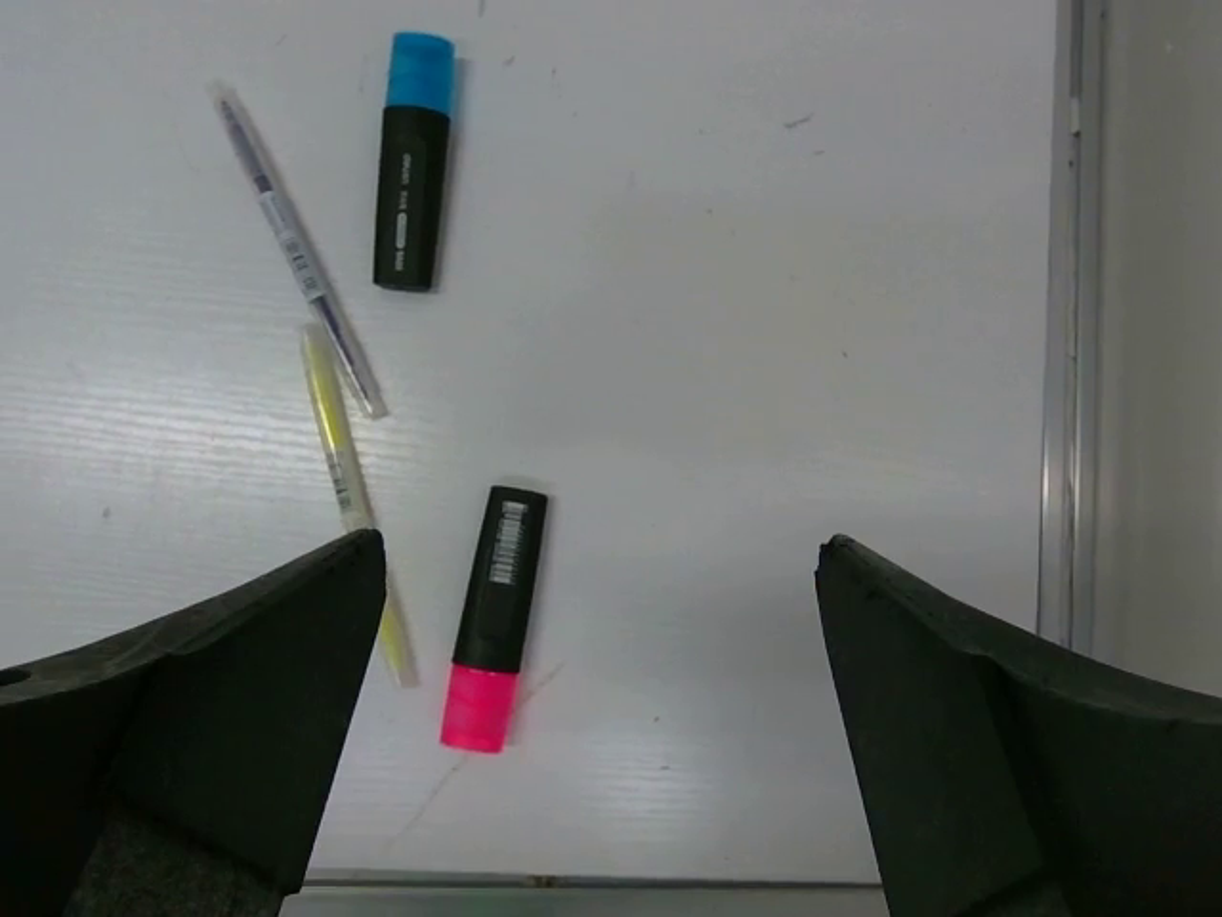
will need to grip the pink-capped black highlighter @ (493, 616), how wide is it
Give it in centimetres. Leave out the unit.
2.6
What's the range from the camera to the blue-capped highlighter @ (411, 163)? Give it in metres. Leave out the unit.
0.302
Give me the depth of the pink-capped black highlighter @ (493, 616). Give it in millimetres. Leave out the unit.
295
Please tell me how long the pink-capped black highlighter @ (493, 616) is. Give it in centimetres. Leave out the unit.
10.5
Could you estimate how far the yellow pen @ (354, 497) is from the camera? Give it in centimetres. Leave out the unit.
30.5
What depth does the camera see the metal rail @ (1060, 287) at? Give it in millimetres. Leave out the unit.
342
